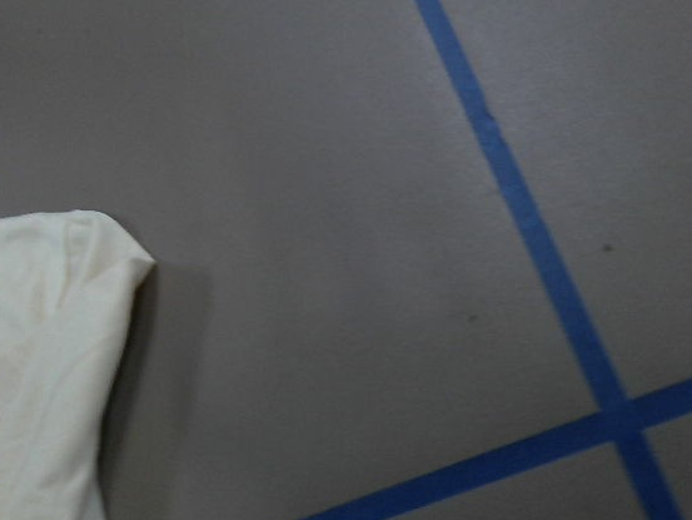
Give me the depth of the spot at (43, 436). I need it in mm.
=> 247 mm
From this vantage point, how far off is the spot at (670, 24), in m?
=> 0.227 m
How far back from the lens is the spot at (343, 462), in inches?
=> 8.8 in
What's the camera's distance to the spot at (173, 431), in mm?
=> 251 mm
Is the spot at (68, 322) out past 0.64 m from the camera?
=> No
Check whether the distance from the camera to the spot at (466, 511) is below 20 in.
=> Yes
